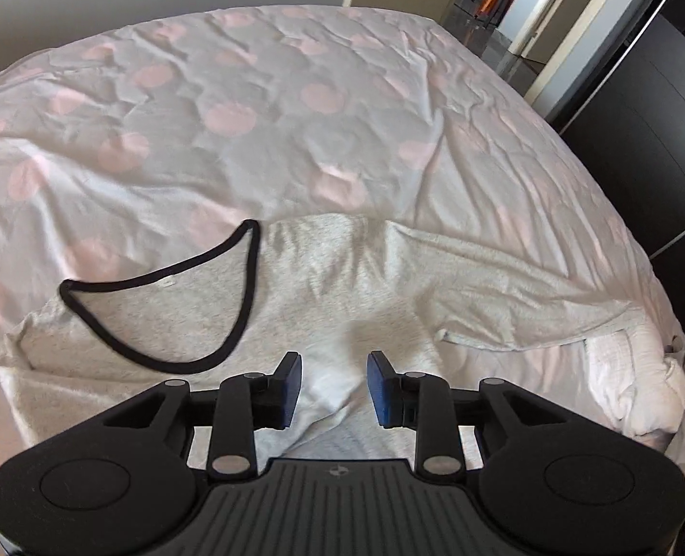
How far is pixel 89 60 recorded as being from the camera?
0.412 meters

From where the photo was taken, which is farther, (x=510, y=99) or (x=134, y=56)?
(x=510, y=99)

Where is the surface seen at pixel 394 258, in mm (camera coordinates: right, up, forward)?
(51, 19, 353)

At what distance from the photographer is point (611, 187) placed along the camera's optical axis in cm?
135.1

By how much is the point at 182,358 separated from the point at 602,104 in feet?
5.909

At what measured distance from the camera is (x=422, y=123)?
49.2cm

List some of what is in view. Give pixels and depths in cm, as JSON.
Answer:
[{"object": "neckline", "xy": [162, 320], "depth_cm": 28.5}]

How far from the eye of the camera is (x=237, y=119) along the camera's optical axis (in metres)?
0.419

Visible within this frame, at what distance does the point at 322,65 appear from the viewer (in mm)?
527

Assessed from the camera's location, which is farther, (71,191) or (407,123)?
(407,123)

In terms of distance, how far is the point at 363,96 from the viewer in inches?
19.89

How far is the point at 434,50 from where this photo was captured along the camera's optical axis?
67.3cm

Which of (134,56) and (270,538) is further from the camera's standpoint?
(134,56)

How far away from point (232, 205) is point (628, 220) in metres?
1.864

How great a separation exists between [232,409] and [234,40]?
647 millimetres

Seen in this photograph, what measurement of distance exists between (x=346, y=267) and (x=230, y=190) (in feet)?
0.501

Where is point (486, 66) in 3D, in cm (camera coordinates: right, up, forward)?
(34.1, 49.7, 69.4)

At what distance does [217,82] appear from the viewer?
0.448 meters
